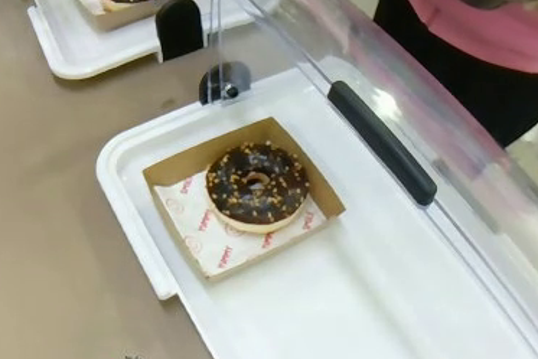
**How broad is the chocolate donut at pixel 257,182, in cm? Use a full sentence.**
The estimated width of the chocolate donut at pixel 257,182 is 9.1 centimeters.

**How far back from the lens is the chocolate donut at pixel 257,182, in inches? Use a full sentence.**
From where the picture was taken, the chocolate donut at pixel 257,182 is about 18.8 inches away.

